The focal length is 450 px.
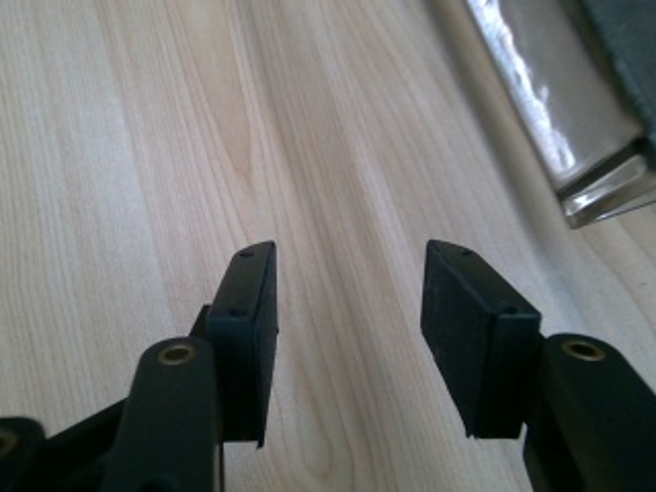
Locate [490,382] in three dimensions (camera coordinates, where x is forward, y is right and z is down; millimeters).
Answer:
(72, 26, 22)

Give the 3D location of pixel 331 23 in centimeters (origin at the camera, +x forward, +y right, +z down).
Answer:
(17.6, 0.1, -8.8)

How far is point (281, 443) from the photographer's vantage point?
0.144 metres

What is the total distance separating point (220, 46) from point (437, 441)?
16.5cm

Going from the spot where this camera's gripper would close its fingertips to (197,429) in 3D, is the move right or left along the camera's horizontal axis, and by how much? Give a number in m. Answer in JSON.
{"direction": "left", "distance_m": 0.020}

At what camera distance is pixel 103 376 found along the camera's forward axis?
148 millimetres

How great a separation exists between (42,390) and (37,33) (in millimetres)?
139

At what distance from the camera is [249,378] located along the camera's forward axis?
71mm

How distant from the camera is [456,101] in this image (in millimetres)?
170

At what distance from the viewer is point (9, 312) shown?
15.2 centimetres

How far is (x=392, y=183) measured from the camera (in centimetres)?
16.3

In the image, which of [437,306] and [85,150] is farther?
[85,150]

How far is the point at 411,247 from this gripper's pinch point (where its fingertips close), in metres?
0.052

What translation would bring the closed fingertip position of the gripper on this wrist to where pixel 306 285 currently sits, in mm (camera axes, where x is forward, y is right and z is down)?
(43, -13, 7)

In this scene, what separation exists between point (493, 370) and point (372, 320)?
82 mm

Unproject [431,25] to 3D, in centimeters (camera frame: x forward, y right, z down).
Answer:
(17.6, 4.1, -8.7)

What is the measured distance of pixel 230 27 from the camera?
6.91 inches

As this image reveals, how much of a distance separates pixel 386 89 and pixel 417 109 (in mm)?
14

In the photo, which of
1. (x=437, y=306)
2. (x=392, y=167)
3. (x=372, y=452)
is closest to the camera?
(x=437, y=306)

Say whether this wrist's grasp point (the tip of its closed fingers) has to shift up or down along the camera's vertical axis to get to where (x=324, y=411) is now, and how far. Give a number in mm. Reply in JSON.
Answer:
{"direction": "down", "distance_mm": 48}

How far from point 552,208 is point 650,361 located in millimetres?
59

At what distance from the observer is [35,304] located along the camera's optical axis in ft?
0.501

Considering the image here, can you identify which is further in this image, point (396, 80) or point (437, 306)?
point (396, 80)

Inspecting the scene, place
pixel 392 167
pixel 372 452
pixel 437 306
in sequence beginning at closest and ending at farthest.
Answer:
pixel 437 306, pixel 372 452, pixel 392 167

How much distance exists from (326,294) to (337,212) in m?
0.030

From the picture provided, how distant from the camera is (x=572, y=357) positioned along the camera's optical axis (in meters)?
0.065

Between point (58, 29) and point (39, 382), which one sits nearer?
point (39, 382)
